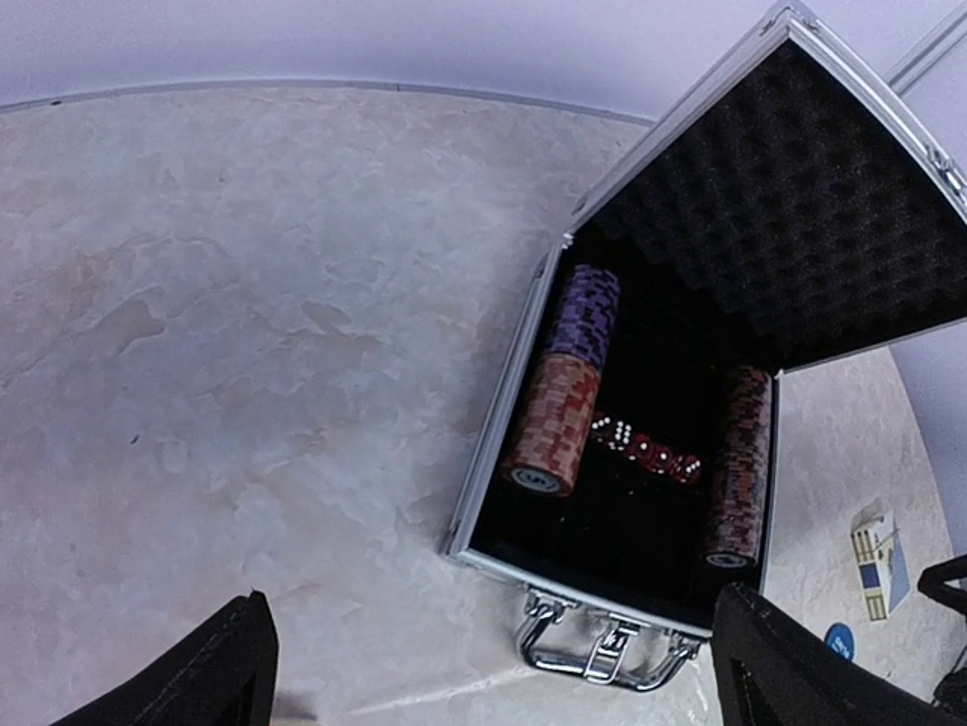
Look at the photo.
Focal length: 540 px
**Question:** In this picture, the small blue disc seen at x=840, y=636 is left of the gripper or right? Answer in JSON.
**Answer:** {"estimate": "right"}

**Question:** The small blue disc seen at x=840, y=636: does the gripper go up or down in its camera picture to point straight at it? Answer in JSON.
**Answer:** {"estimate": "down"}

**Question:** To line the hand up with the case seen at x=780, y=230, how far left or right, and how far up or down? Use millimetres. Answer in JSON. Count right and up as positive.
**Answer:** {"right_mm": 161, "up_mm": 40}

**Question:** how far is the small blue disc seen at x=840, y=636 in front of gripper along the direction its pointing
Use millimetres. Answer in JSON.
**Answer:** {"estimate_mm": 140}

**Question:** At what distance from the camera does the case seen at x=780, y=230 appear? Use millimetres. Answer in JSON.
**Answer:** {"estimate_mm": 256}

